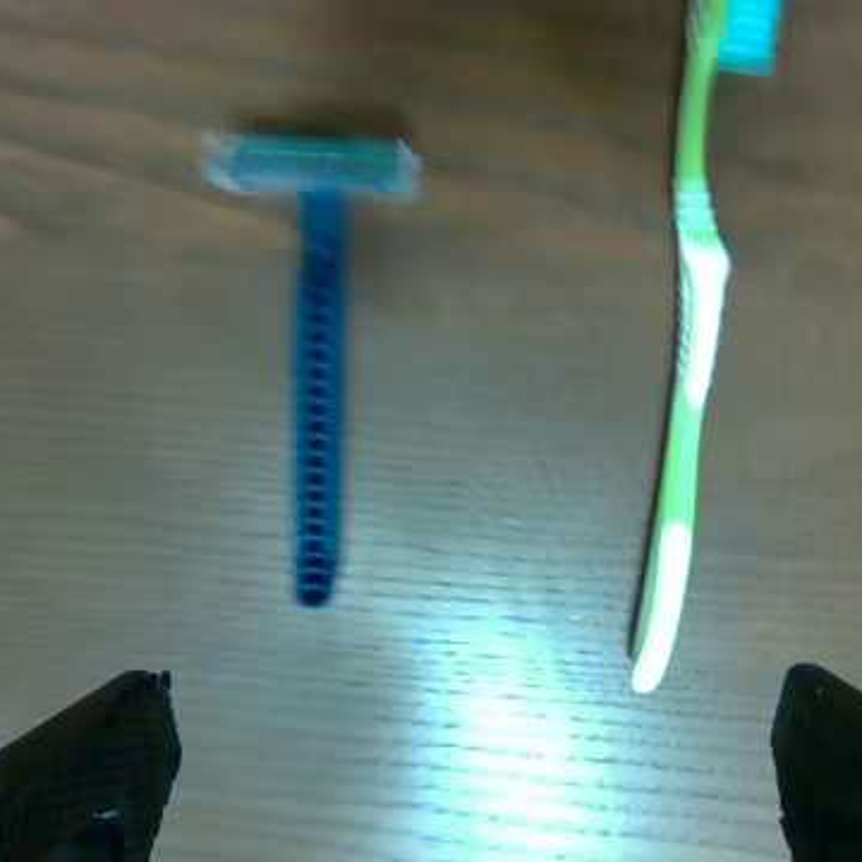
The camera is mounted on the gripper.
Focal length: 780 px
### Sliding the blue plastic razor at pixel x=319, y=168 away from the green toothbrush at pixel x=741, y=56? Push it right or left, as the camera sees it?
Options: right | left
left

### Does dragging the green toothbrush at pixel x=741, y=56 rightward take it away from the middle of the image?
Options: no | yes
yes

